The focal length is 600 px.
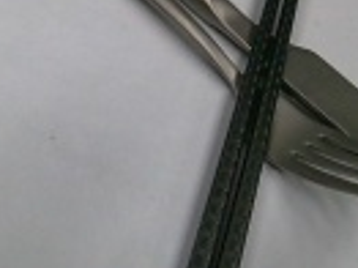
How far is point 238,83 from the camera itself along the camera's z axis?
18.8cm

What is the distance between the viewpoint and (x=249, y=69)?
18.8 cm

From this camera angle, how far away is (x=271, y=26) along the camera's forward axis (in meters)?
0.204

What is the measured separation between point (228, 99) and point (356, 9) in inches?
2.84

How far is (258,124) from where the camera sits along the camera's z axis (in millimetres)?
176

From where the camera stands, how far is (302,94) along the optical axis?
18.7cm

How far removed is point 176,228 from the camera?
0.158 meters

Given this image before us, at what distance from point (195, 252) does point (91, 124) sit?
0.049 metres

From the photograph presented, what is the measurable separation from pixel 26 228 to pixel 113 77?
5.7 cm

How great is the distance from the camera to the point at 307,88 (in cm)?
18.9

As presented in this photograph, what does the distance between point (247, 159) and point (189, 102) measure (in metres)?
0.028

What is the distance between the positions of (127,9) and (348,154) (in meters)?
0.088

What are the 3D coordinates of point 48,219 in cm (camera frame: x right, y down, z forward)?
(-3.4, 2.2, 15.3)

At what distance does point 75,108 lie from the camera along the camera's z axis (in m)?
0.176

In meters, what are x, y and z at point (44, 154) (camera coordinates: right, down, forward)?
(-0.038, 0.006, 0.165)

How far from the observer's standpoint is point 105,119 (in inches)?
6.91

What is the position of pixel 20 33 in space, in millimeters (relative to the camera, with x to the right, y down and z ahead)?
(-52, -33, 191)
